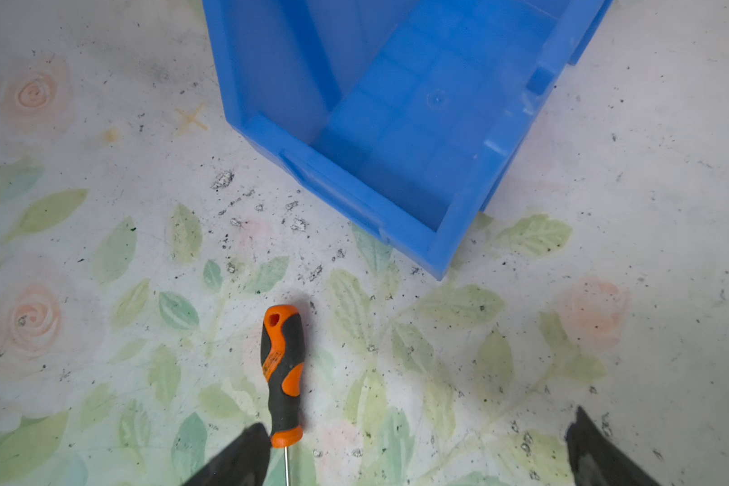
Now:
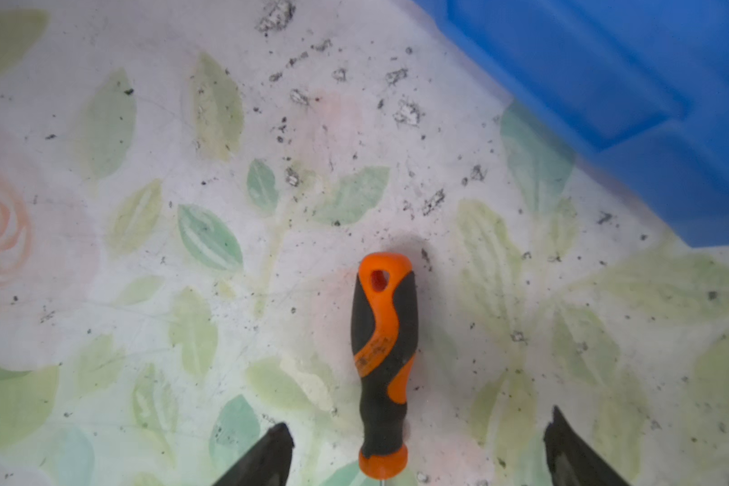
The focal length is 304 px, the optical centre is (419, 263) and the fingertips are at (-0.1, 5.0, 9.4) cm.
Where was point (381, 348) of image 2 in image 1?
[275, 358]
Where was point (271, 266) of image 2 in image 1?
[217, 323]
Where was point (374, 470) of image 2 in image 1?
[276, 442]
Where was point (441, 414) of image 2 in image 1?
[327, 407]
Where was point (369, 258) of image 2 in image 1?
[270, 308]
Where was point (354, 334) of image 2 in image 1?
[261, 354]
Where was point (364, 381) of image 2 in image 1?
[269, 384]
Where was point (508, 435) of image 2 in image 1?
[370, 414]
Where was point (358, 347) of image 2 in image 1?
[263, 361]
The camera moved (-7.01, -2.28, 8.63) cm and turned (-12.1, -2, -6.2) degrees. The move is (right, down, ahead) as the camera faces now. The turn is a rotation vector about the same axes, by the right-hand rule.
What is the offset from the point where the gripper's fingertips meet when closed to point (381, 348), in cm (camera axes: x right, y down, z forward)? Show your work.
Match in image 1: (275, 358)
Lens distortion: small
Corrected for the turn = (275, 358) rotated by (12.1, 2, 6.2) degrees = (287, 276)
Disparity in x = 287 − 381 = -94 px
Pixels from centre = 287 − 419 = -132 px
Depth = (focal length × move right − pixels from centre × move ahead) / disparity = (304 × (-7.01) − (-132) × 8.63) / (-94) = (-2131.04 − (-1139.16)) / (-94) = -991.88 / (-94) = 10.6 cm
Right of the camera ≈ -1.3 cm
Down from the camera ≈ 2.7 cm
Offset = (right, down, depth) − fingertips = (-1.3, 2.7, 10.6) − (-0.1, 5.0, 9.4) = (-1.2, -2.3, 1.2) cm
Between the fingers? no
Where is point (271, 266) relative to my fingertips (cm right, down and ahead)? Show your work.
Match in image 1: (217, 323)
Lens distortion: small
Corrected for the turn = (217, 323) rotated by (12.1, 2, 6.2) degrees = (232, 237)
Disparity in x = 232 − 271 = -39 px
Pixels from centre = 232 − 419 = -187 px
Depth = (focal length × move right − pixels from centre × move ahead) / disparity = (304 × (-7.01) − (-187) × 8.63) / (-39) = (-2131.04 − (-1613.81)) / (-39) = -517.23 / (-39) = 13.3 cm
Right of the camera = (x − centre x) × depth / focal length = (271 − 419) × 13.3 / 304 = -6.5 cm
Down from the camera = (y − centre y) × depth / focal length = (266 − 263) × 13.3 / 304 = 0.1 cm
Offset = (right, down, depth) − fingertips = (-6.5, 0.1, 13.3) − (-0.1, 5.0, 9.4) = (-6.4, -4.9, 3.9) cm
Between the fingers? no
